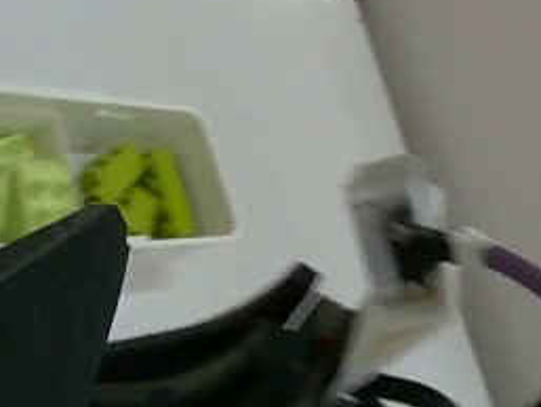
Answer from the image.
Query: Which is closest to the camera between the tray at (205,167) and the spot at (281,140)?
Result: The tray at (205,167)
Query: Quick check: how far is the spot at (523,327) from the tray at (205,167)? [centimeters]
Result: 46.2 cm
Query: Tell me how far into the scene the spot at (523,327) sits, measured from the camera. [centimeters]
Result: 87.1 cm
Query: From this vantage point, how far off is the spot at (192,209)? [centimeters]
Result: 57.4 cm
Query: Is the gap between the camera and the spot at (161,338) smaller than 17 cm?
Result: No
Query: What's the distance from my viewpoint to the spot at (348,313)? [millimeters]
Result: 295 mm
